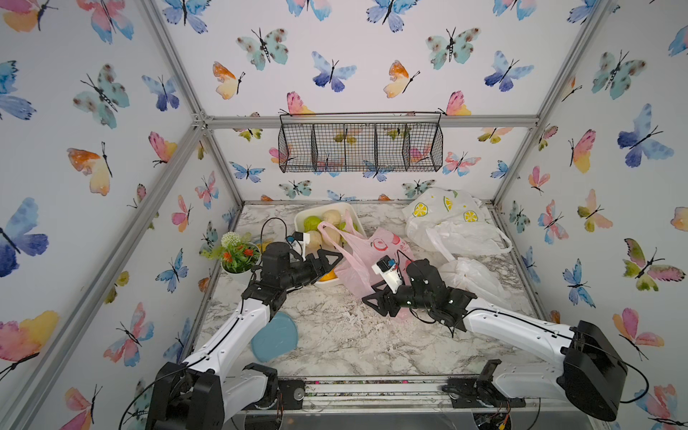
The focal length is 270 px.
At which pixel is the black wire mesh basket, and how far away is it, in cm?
(414, 141), 99.5 cm
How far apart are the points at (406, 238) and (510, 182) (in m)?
0.515
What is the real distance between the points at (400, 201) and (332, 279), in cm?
55.1
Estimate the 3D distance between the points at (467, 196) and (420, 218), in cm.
27.3
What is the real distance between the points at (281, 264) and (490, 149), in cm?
90.1
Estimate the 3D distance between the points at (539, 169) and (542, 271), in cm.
38.8
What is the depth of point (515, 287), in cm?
96.5
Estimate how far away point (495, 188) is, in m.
1.201
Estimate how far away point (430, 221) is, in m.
1.060
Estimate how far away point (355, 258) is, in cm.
76.1
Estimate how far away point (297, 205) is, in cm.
122.7
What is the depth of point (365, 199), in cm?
127.7
